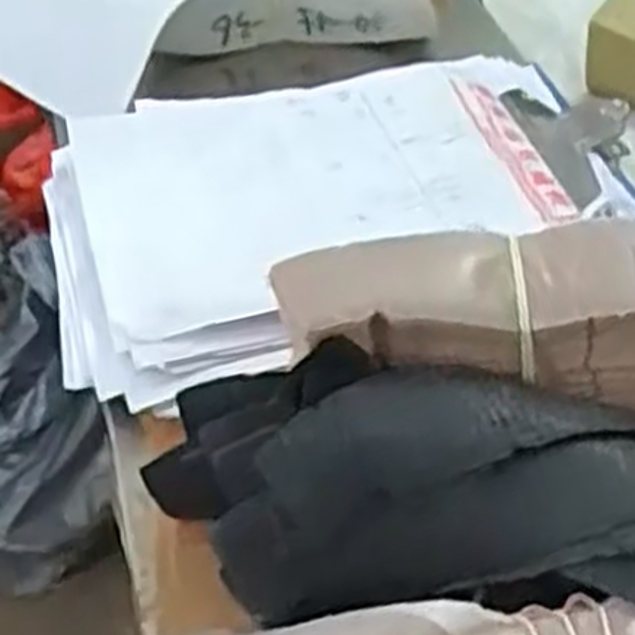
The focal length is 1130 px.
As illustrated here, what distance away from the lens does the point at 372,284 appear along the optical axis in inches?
13.83

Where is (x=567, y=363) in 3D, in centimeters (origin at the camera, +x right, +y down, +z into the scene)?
(7.9, 1.4, 36.0)

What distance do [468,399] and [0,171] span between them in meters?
1.218

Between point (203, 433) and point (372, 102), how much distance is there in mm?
209

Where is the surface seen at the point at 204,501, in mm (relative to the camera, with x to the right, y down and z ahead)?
(-35, 57, 362)

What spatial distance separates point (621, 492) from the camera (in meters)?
0.322

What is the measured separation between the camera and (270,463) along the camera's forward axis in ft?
1.102

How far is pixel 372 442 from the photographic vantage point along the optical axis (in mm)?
336

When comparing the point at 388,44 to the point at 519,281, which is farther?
the point at 388,44

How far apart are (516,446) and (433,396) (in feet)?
0.091

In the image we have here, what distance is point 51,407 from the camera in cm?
120.0

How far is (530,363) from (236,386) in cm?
9.3

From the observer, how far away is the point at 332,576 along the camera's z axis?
0.339m

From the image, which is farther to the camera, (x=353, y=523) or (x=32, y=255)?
(x=32, y=255)

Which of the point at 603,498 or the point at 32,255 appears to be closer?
the point at 603,498

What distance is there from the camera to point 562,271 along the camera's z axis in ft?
1.154

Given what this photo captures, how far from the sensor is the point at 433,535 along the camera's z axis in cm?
33.3

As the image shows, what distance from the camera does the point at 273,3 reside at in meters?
0.559

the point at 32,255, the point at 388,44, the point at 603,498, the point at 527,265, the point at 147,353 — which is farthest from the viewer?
the point at 32,255

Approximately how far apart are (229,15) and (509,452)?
0.313 m

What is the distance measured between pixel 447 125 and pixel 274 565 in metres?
0.224

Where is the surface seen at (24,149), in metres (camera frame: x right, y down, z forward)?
(-0.382, -0.218, 1.464)

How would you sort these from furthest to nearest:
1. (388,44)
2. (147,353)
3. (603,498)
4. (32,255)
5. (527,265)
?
1. (32,255)
2. (388,44)
3. (147,353)
4. (527,265)
5. (603,498)
